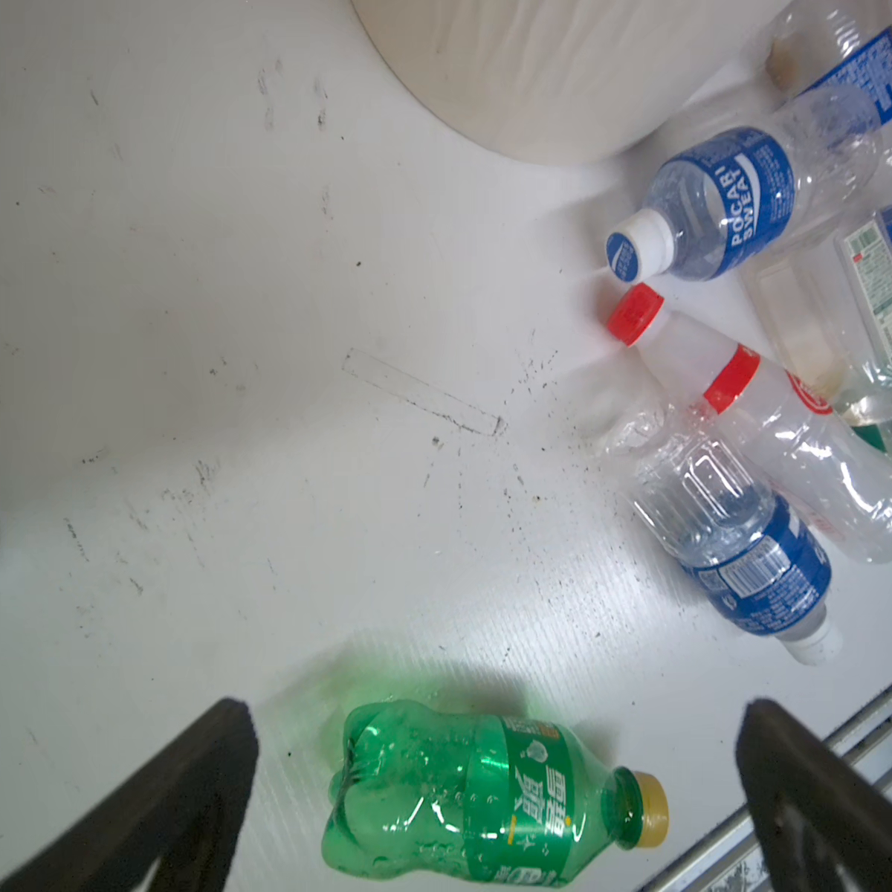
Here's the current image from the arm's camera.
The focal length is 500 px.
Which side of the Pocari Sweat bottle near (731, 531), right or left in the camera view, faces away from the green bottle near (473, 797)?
right

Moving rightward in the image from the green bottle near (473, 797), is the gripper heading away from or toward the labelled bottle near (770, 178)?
toward

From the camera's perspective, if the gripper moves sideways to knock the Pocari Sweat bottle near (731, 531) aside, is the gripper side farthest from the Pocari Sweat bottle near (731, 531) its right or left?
left

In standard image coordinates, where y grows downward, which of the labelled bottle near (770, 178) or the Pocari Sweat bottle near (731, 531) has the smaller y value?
the labelled bottle

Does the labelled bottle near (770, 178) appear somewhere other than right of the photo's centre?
no

